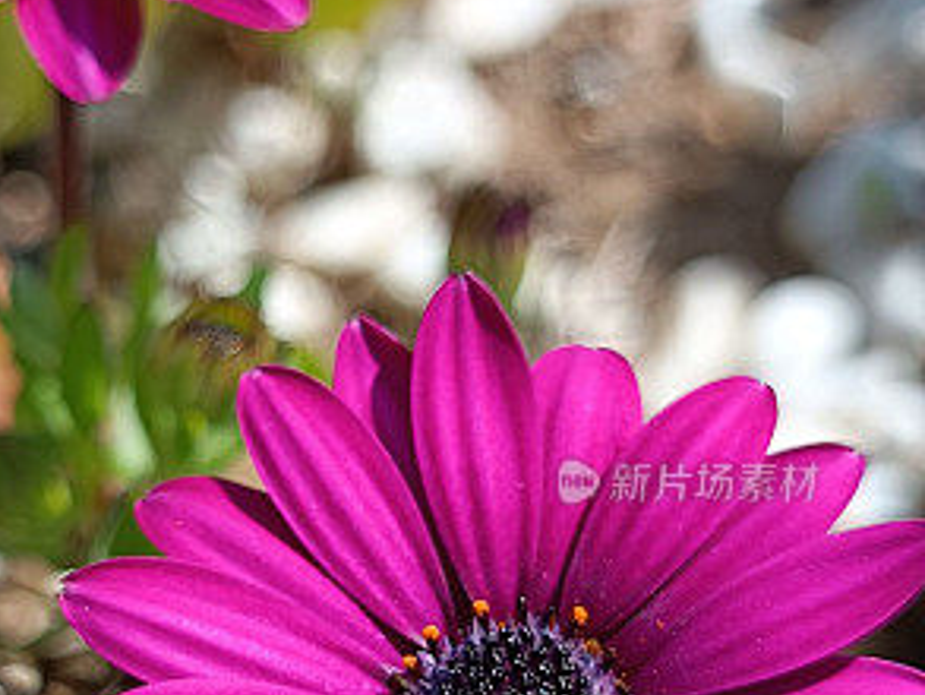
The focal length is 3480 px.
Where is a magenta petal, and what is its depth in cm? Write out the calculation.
Location: (478, 440)
Opposite edges: (459, 279), (500, 614)
Apparent span = √((500 − 459)² + (614 − 279)²) = 337 px
True span ≈ 2.1 cm
Distance from the camera = focal length × true span / apparent span = 3480 × 2.1 / 337 = 21.7 cm
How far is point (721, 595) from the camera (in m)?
0.211
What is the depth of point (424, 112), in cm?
37.8
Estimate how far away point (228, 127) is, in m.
0.378
